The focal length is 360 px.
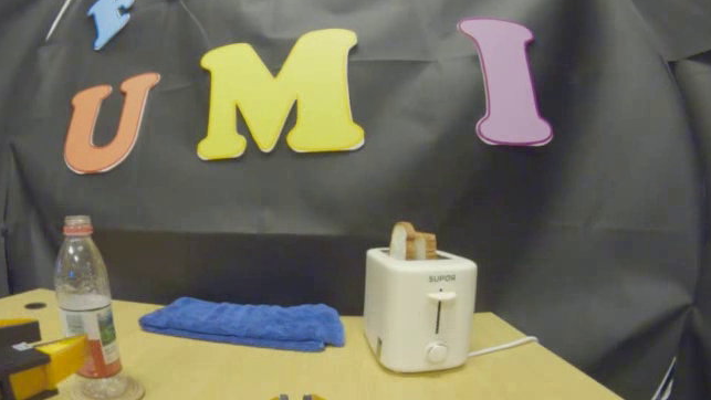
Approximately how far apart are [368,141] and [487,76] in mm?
289

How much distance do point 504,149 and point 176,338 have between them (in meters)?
0.713

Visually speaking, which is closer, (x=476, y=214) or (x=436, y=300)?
(x=436, y=300)

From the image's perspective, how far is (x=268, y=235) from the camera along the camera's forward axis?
0.722m

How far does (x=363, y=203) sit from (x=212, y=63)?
52.5 cm

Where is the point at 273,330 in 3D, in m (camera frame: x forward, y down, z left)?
(0.559, 0.245, 0.133)

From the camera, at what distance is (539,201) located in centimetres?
65.0

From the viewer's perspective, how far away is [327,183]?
0.714 m

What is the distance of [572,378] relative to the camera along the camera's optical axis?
368 millimetres

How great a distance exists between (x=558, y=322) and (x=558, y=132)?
1.389 ft

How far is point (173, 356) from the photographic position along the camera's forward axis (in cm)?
43.8

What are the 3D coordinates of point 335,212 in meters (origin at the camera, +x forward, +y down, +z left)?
(0.710, 0.027, 0.038)

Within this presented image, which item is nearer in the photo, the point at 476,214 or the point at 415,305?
the point at 415,305

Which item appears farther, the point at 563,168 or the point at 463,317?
the point at 563,168

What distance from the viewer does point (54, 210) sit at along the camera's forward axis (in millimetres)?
746

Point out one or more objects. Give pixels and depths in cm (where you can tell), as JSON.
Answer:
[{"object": "towel", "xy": [242, 323], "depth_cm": 59.5}, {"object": "water bottle", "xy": [85, 305]}]

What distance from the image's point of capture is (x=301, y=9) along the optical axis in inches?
29.99

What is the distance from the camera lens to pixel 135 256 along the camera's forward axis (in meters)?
0.743
